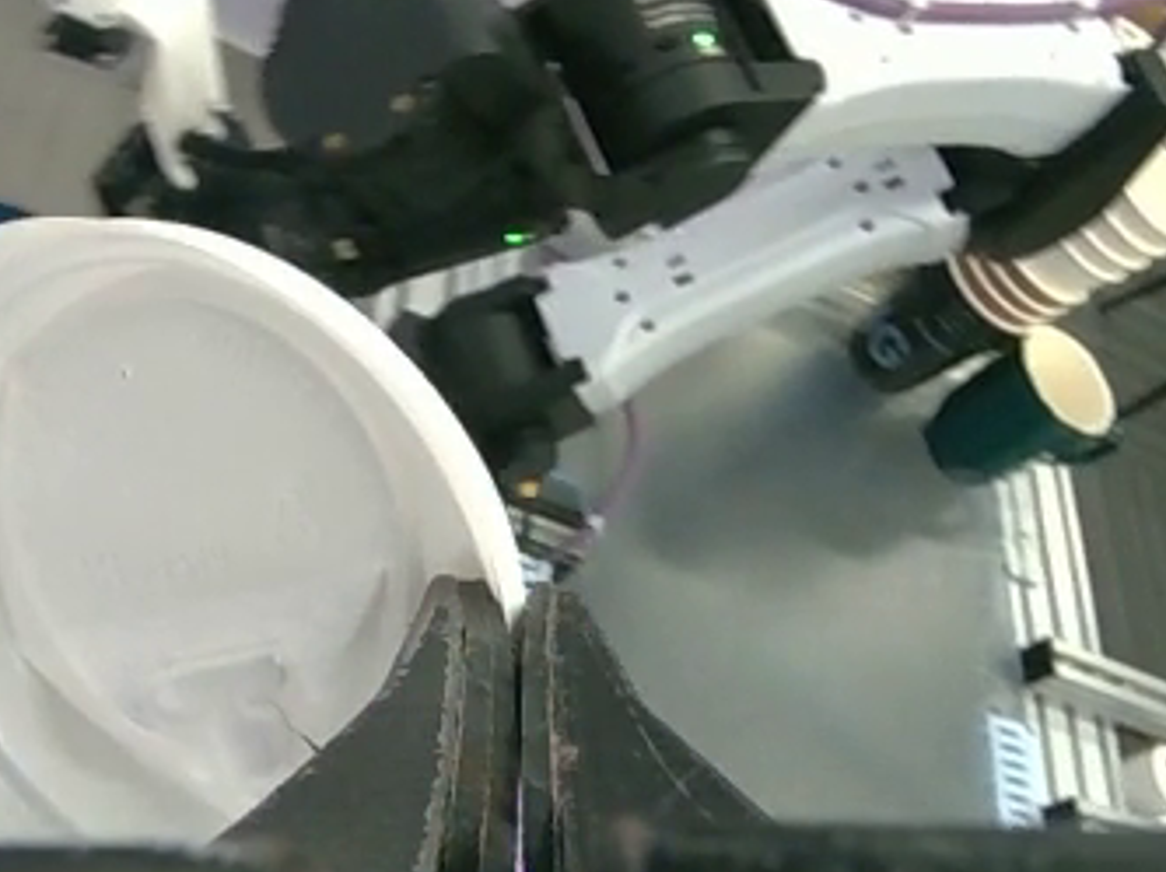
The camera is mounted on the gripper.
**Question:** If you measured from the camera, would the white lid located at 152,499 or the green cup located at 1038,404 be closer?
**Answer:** the white lid

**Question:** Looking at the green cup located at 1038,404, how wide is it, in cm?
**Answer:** 7.4 centimetres

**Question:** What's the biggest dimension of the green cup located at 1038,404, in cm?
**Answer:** 12.0 centimetres

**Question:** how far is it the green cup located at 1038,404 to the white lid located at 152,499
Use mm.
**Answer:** 822 millimetres

